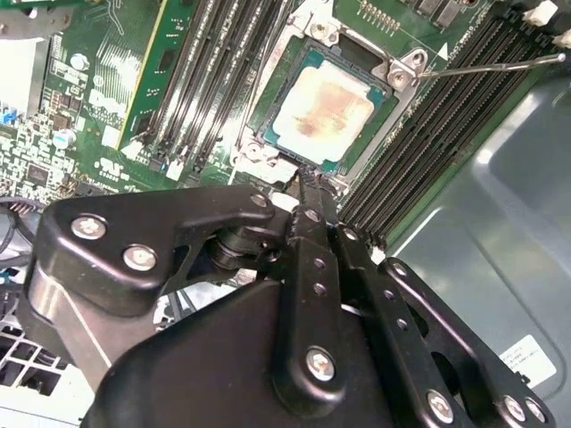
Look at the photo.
Tell me how wide the chip is.
4.3 cm
What is the Euclidean distance between the socket at [352, 61] and the chip at [326, 109]?
2.7 cm
Give the depth of the chip relative to the camera.
18.3 cm
